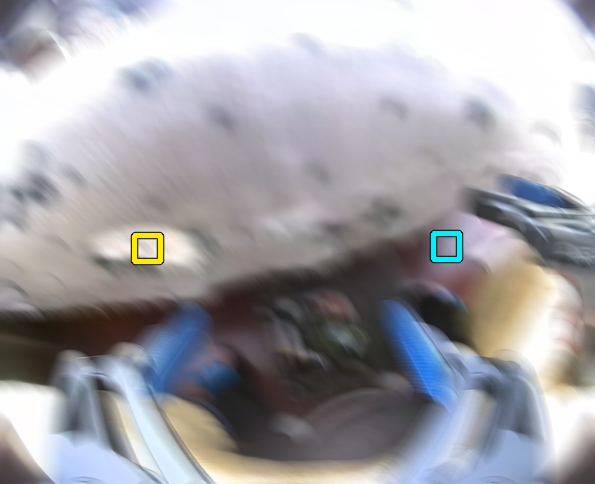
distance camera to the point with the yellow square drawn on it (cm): 14
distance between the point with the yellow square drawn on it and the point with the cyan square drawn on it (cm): 73
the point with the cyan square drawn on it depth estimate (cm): 60
